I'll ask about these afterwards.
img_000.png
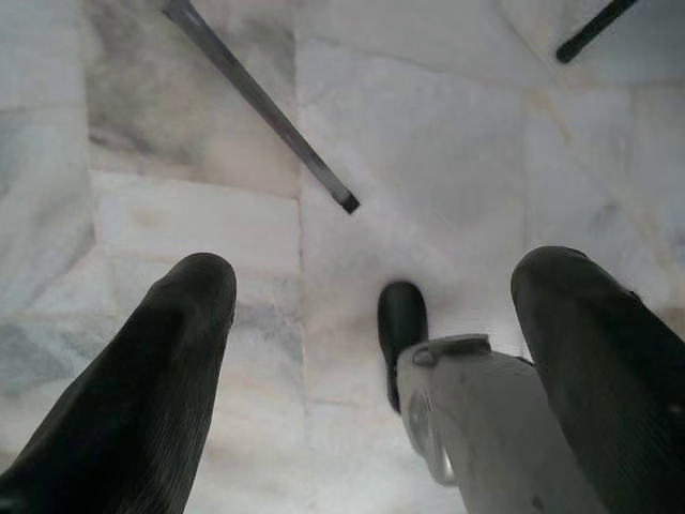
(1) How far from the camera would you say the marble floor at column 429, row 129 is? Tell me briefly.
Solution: Roughly 58.2 centimeters from the viewpoint.
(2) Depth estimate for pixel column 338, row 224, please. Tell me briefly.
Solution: Roughly 59.5 centimeters from the viewpoint.
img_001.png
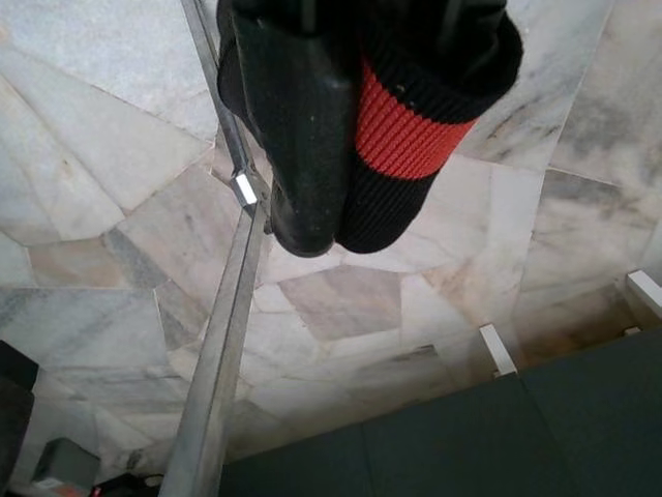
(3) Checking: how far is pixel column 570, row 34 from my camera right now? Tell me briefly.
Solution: 67.2 centimeters or so.
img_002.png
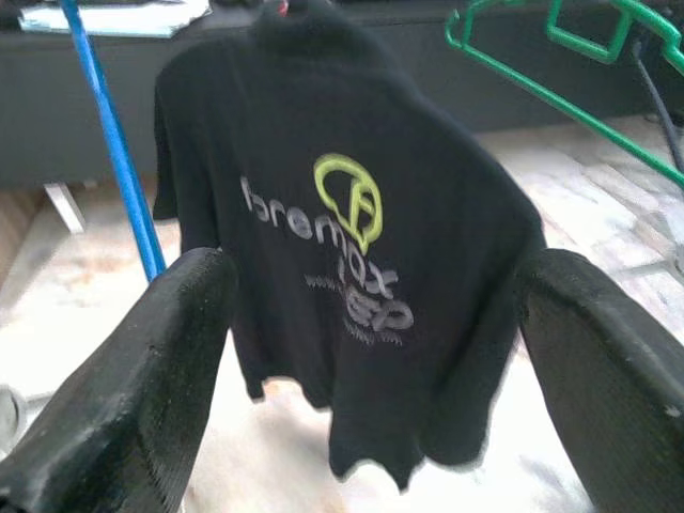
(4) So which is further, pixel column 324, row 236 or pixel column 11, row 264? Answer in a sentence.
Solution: Pixel column 11, row 264 is the farther one.
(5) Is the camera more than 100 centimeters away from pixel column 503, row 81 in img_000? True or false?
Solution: False.
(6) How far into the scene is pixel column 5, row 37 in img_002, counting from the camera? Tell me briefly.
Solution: About 82.2 centimeters.
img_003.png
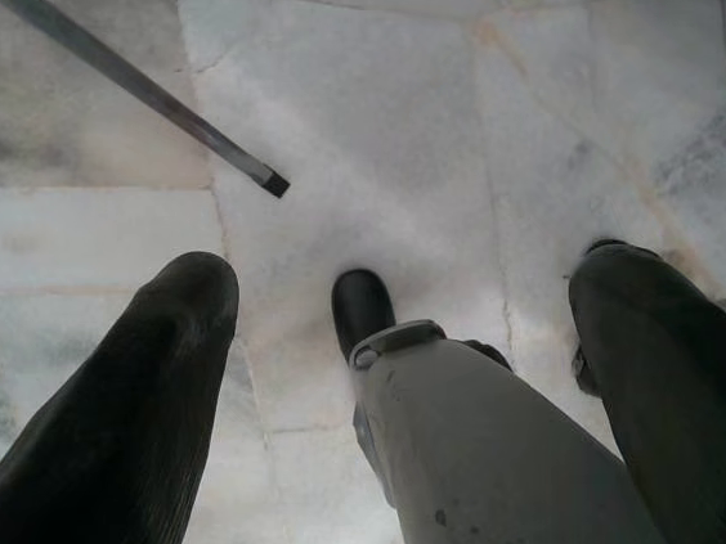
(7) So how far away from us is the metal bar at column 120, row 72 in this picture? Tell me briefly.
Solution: About 37.7 centimeters.
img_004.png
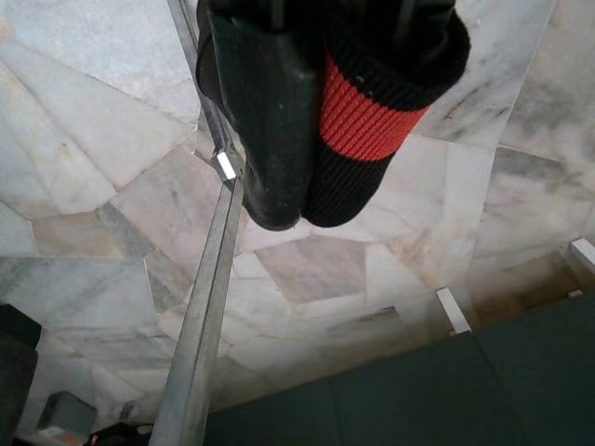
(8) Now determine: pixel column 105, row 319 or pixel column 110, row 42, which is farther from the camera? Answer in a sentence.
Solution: Pixel column 105, row 319 is further.
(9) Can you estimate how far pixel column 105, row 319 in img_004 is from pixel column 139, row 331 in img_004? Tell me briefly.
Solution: About 10.1 centimeters, straight-line.
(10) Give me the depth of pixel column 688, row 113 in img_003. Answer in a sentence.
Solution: Pixel column 688, row 113 in img_003 sits about 59.4 centimeters away.
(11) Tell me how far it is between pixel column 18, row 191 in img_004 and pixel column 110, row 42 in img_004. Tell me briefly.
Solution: Looks like 40.0 centimeters.
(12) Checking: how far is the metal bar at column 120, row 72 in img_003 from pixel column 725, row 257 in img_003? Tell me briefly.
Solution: ~67.7 centimeters
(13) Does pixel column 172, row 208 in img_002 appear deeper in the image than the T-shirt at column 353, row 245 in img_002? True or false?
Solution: True.
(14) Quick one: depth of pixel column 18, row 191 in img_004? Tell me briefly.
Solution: Around 79.0 centimeters.
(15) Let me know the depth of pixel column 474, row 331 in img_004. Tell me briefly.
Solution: Close to 86.1 centimeters.
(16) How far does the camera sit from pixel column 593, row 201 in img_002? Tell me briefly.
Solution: Depth: 136.7 centimeters.
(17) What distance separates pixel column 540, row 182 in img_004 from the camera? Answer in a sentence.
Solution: It's roughly 88.4 centimeters from the lens.
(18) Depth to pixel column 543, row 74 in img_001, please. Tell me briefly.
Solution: Maybe 70.7 centimeters.
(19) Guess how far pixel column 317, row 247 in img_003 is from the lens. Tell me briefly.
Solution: 58.8 centimeters from the camera.
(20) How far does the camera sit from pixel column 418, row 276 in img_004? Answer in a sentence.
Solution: Pixel column 418, row 276 in img_004 sits about 104.1 centimeters away.
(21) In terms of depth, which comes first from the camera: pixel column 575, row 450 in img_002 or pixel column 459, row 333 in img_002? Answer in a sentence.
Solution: Pixel column 575, row 450 in img_002 is closest.
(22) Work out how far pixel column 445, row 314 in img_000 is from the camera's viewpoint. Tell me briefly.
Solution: Close to 60.4 centimeters.
